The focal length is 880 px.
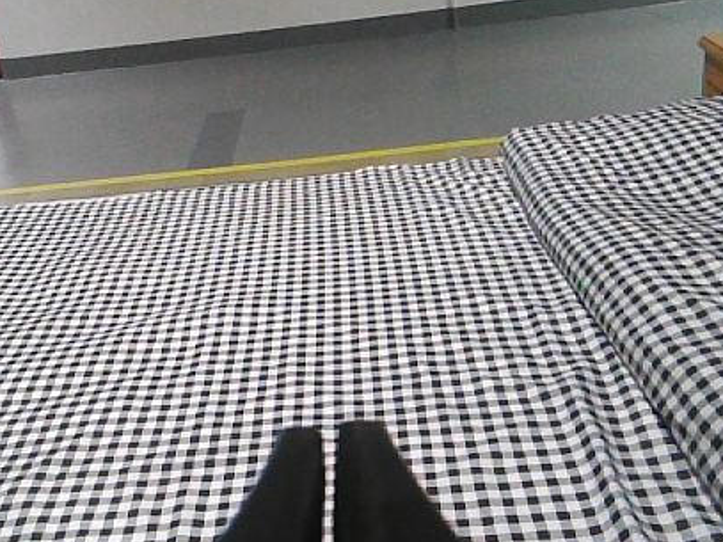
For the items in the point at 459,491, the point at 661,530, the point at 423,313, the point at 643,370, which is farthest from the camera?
the point at 423,313

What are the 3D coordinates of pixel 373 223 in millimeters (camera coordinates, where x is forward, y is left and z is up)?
(1300, -18, 71)

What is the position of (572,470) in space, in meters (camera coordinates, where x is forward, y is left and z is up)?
(0.780, -0.183, -0.174)

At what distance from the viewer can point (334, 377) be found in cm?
94.8

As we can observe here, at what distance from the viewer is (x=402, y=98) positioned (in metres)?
3.559

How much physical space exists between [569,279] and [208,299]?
1.486 feet

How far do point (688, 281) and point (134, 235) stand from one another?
82.1cm

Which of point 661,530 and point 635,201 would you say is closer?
point 661,530

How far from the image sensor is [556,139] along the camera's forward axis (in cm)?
135.3

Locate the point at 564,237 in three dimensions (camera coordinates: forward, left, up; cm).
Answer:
(110.6, -25.0, 4.2)

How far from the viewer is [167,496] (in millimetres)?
802

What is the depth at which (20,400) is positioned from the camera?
0.970m

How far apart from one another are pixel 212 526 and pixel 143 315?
421 mm

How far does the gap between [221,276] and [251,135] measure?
222.4 cm

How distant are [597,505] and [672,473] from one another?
0.251 feet

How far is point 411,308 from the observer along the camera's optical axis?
1063mm

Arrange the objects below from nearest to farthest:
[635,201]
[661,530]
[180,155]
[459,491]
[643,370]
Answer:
[661,530] → [459,491] → [643,370] → [635,201] → [180,155]

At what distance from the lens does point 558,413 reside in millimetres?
853

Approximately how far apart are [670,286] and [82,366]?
0.653 meters

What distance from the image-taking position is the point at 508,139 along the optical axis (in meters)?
1.415

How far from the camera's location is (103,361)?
1.027 m

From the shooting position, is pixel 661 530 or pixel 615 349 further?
pixel 615 349

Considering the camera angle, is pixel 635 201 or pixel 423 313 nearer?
pixel 423 313
